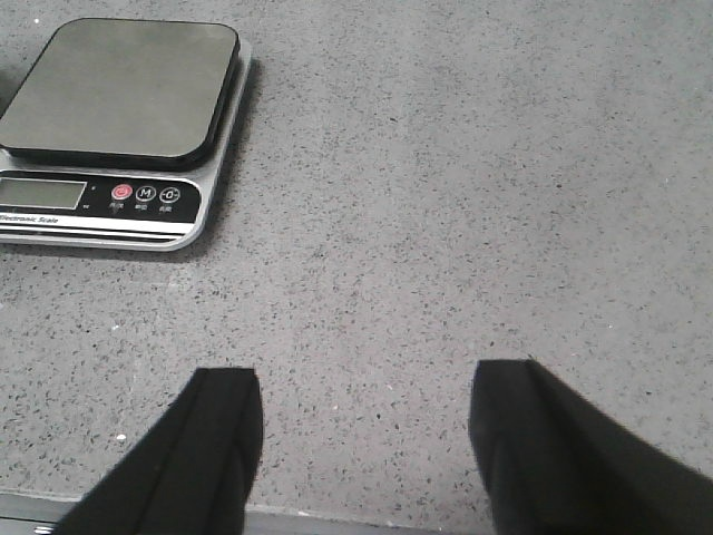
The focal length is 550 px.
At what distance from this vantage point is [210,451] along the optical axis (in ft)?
0.304

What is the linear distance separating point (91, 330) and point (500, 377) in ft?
0.859

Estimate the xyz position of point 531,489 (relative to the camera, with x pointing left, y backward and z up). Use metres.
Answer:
(-0.025, -0.079, -0.033)

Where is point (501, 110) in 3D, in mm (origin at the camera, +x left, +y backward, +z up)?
(-113, -417, 109)

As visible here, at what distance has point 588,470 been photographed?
80 mm

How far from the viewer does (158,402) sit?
0.920ft

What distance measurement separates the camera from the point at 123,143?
339 mm

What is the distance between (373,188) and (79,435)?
0.221 metres

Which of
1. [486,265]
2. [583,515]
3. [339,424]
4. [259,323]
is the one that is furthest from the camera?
[486,265]

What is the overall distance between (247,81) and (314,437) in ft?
0.936

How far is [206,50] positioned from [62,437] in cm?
26.8

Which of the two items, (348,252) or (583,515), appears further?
(348,252)

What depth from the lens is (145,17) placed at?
484 millimetres

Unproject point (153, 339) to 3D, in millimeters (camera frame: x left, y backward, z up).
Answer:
(109, -301, -46)

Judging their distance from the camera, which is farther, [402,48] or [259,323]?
[402,48]

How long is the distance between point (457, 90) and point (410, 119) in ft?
0.171

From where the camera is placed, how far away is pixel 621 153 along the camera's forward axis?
1.282ft

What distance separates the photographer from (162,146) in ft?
1.109

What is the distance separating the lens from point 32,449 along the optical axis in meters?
0.266

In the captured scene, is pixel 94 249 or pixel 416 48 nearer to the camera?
pixel 94 249

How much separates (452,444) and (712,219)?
233 millimetres

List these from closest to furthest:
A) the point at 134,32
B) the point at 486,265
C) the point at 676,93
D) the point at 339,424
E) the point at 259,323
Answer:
the point at 339,424
the point at 259,323
the point at 486,265
the point at 134,32
the point at 676,93

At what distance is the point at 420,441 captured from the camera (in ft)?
0.887
